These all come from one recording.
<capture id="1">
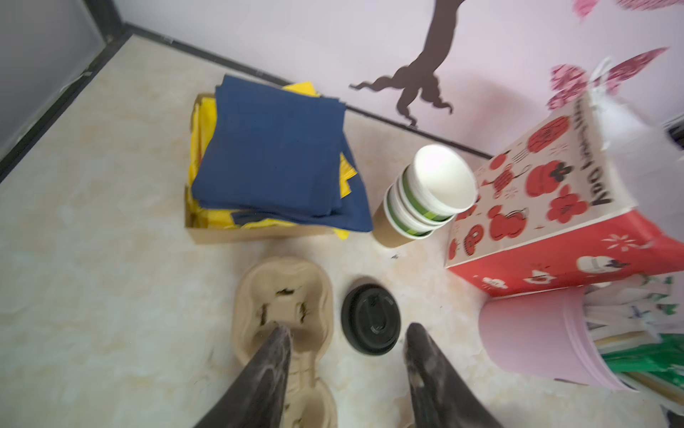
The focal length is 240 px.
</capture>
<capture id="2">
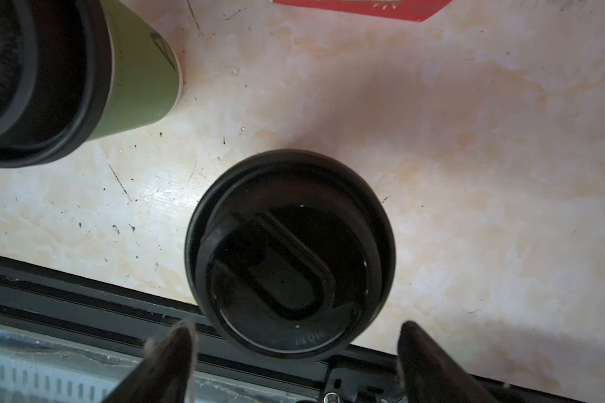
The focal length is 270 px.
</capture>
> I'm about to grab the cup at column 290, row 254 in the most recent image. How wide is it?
7.9 centimeters
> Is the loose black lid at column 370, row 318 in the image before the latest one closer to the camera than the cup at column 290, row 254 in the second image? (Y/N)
N
